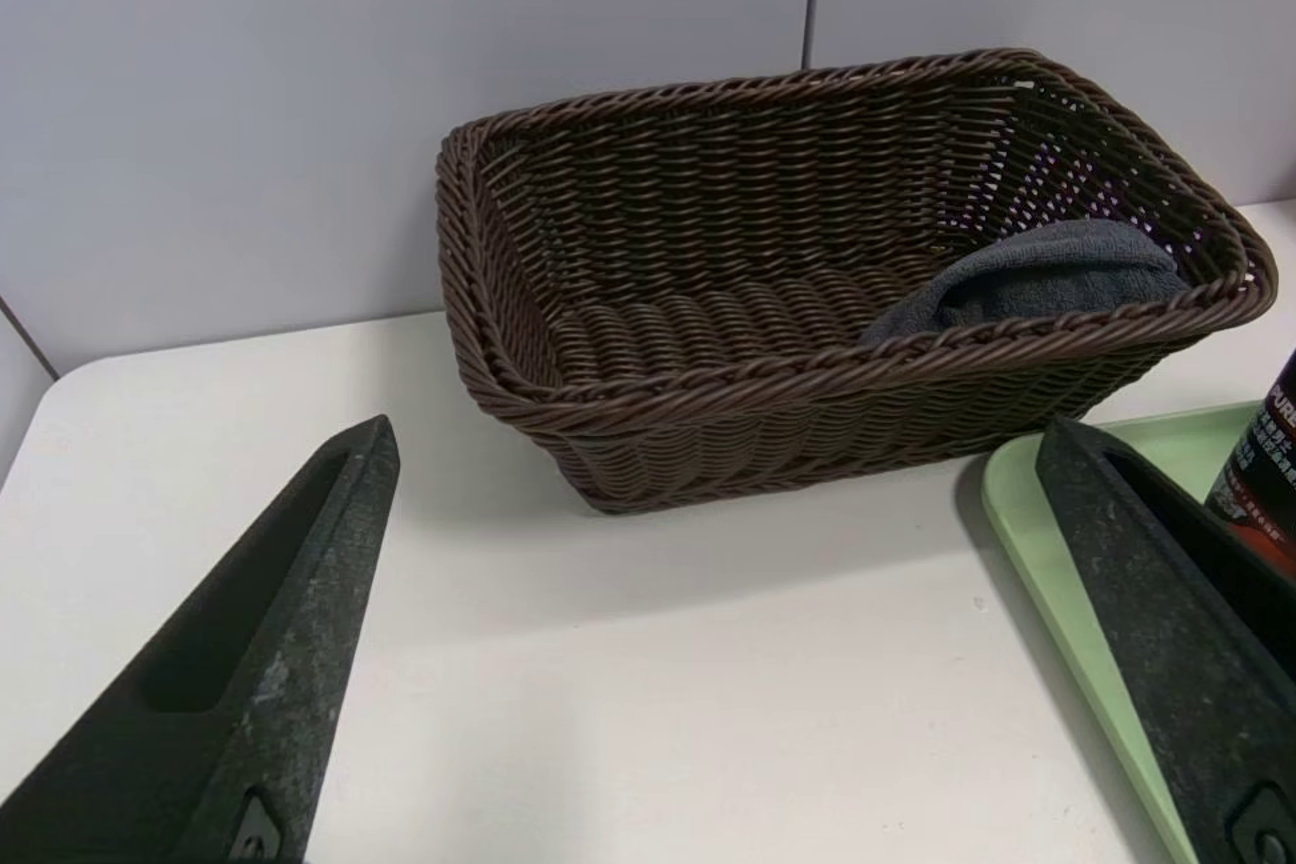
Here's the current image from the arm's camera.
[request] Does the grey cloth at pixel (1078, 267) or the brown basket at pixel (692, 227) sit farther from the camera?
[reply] The brown basket.
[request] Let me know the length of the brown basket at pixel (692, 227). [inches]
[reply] 11.7 inches.
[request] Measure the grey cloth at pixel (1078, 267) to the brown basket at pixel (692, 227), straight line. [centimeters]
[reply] 18.2 centimeters.
